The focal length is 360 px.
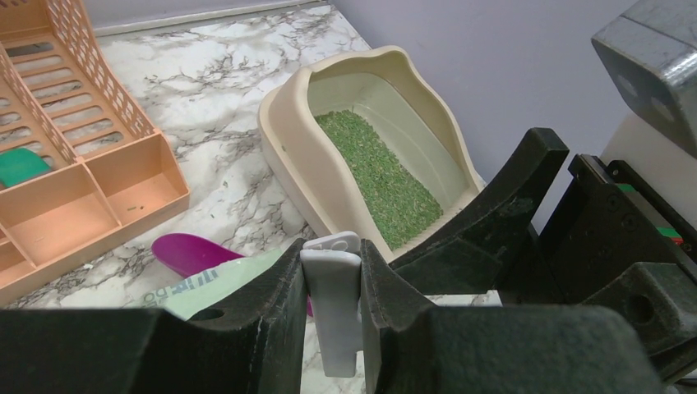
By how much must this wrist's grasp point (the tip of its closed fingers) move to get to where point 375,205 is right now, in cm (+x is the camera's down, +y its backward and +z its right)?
(-1.2, -43.3, 4.5)

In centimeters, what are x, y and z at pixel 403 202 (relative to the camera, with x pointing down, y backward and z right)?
(0.2, -61.1, 8.8)

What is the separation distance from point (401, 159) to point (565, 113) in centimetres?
29.4

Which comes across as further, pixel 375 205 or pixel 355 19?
pixel 355 19

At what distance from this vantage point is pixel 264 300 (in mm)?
83

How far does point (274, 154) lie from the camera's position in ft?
1.58

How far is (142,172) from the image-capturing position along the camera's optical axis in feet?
1.44

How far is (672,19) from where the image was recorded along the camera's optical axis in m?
0.10

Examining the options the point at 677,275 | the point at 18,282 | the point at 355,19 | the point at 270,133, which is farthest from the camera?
the point at 355,19

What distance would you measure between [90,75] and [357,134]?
401mm

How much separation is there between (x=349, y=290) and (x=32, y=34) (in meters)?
0.60

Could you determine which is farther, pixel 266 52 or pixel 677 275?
pixel 266 52

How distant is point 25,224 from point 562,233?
0.48m

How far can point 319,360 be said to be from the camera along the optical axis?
0.45 metres

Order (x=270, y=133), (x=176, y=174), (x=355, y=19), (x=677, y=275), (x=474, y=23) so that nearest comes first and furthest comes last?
(x=677, y=275) < (x=176, y=174) < (x=270, y=133) < (x=474, y=23) < (x=355, y=19)

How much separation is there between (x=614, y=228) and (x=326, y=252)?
0.10m

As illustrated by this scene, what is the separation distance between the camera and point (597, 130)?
59.6 centimetres

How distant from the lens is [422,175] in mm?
646

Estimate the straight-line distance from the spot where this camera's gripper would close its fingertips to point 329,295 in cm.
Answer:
2.2

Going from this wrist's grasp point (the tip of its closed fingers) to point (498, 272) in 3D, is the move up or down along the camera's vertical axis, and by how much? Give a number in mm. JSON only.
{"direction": "down", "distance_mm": 20}

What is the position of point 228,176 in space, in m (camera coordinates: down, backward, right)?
(-0.035, -0.510, -0.176)

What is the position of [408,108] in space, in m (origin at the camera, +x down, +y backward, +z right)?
(-0.161, -0.618, 0.098)

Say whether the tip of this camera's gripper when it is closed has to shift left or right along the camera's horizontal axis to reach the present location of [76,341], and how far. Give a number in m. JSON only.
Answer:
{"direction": "left", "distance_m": 0.018}

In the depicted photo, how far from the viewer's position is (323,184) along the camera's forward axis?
434mm

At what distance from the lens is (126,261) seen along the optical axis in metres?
0.41

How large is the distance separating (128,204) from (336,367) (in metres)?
0.38

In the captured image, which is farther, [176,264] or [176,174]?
[176,174]
